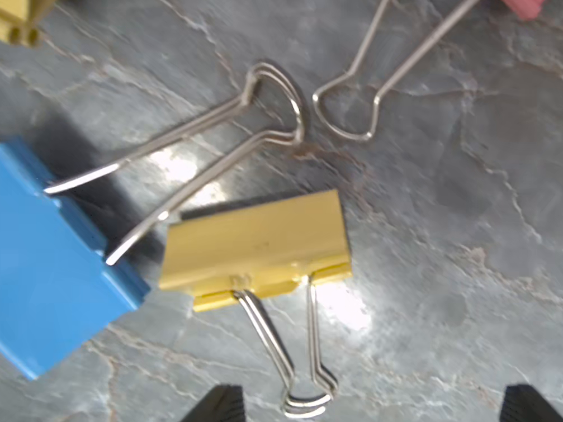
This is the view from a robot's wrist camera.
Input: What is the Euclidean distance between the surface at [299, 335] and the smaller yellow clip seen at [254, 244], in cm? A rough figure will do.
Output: 5 cm
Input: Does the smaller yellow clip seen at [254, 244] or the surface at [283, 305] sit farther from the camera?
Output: the surface at [283, 305]
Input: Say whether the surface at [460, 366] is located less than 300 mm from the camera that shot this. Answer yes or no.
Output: yes
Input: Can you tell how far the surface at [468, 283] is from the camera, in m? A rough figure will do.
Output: 0.13 m
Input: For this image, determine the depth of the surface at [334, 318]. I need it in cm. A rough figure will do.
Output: 14 cm
